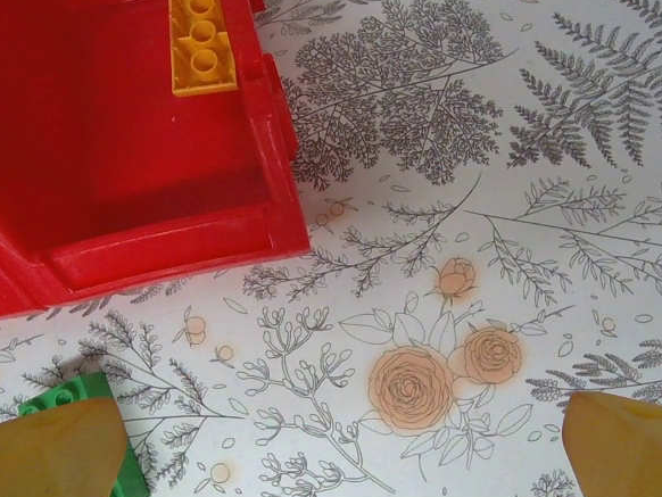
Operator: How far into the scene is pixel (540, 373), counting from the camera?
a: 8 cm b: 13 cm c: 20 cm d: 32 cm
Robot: c
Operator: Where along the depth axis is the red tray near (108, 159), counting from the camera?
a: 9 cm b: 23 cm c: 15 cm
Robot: b
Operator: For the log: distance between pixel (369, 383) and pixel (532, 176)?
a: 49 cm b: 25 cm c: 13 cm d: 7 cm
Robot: c
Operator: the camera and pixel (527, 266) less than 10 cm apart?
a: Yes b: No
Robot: b
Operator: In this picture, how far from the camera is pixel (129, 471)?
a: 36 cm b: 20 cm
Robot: b
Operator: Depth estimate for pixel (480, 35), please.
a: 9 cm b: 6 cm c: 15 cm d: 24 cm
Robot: d
